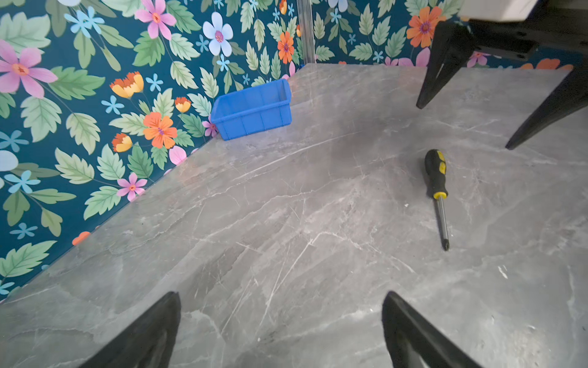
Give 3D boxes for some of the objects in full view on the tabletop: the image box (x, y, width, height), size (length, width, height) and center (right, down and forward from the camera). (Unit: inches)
1. black yellow screwdriver: [425, 149, 24, 102]; [5.8, 0.9, 1.0]; [8.1, 0.5, 11.8] in

